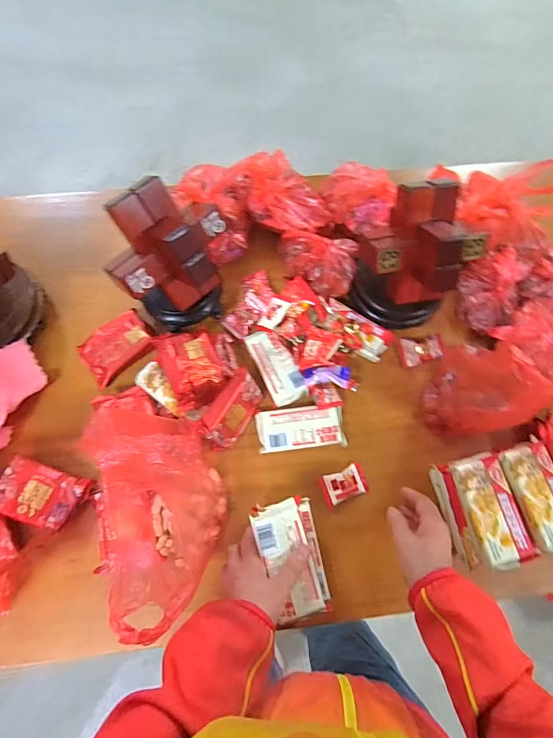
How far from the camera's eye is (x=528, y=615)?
4.298ft

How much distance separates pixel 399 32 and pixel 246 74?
806 mm

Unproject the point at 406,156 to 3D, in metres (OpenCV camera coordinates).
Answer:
(0.630, -1.028, 1.987)

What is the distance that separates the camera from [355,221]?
0.778 meters

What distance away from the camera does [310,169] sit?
215.9 centimetres

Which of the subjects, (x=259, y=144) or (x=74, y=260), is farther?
(x=259, y=144)

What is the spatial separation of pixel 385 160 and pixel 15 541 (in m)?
2.159

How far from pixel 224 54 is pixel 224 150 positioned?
0.518m

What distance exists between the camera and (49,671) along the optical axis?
3.884 feet

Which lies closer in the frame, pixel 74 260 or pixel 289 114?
pixel 74 260

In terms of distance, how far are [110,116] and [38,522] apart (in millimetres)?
2097

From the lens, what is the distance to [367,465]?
2.132 ft

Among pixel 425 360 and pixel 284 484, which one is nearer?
pixel 284 484

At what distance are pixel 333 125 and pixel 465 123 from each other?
63.4 centimetres

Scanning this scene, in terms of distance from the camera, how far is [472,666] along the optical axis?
1.247ft

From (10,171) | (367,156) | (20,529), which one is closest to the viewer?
(20,529)

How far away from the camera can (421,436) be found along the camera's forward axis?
0.666 m

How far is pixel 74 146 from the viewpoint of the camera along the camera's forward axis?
194.3 cm

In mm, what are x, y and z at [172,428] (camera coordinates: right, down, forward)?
(-155, 89, 614)

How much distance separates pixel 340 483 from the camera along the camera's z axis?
0.628 meters

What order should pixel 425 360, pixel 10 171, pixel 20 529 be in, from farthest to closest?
pixel 10 171, pixel 425 360, pixel 20 529

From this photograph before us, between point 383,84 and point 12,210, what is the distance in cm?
195.4

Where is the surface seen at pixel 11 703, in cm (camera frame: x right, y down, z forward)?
(-73.8, 93.2, 114.3)
